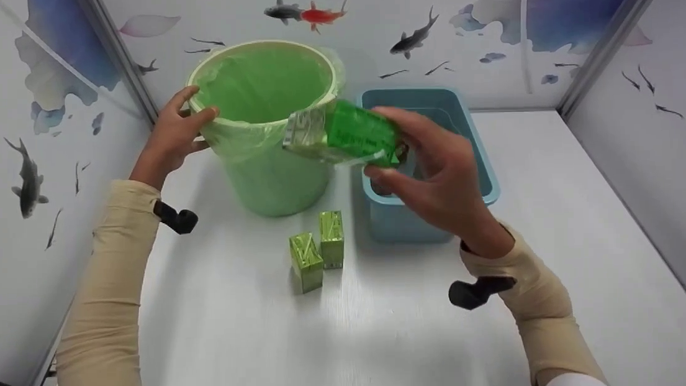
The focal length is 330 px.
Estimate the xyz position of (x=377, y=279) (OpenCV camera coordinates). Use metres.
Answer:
(0.065, 0.167, 0.649)

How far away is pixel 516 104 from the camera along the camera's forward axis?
0.99 meters

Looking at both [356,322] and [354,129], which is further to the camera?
[356,322]

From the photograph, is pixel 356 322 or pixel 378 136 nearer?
pixel 378 136

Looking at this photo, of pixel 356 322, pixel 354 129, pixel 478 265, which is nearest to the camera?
pixel 354 129

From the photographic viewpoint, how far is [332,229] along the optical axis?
1.908 ft

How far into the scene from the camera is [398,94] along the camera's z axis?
2.341 feet

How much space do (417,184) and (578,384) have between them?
0.25 metres

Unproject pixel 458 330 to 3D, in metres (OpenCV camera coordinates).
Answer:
(0.200, 0.237, 0.589)

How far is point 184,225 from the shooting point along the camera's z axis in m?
0.43

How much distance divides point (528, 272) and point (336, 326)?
34.9 centimetres

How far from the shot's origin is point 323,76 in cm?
62.0

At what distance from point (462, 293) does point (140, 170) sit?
1.364 feet

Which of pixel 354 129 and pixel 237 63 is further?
pixel 237 63

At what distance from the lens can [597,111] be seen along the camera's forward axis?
2.934ft

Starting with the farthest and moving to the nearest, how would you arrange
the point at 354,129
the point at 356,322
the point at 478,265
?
the point at 356,322
the point at 478,265
the point at 354,129

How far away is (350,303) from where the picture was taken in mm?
616

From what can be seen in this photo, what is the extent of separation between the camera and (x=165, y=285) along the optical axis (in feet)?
2.05

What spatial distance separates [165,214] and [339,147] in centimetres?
28.3

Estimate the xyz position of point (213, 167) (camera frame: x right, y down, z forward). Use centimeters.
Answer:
(-32.7, -6.5, 81.4)

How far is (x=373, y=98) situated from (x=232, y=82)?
1.000ft

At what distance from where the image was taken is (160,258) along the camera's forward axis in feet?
2.17

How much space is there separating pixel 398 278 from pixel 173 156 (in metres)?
0.45
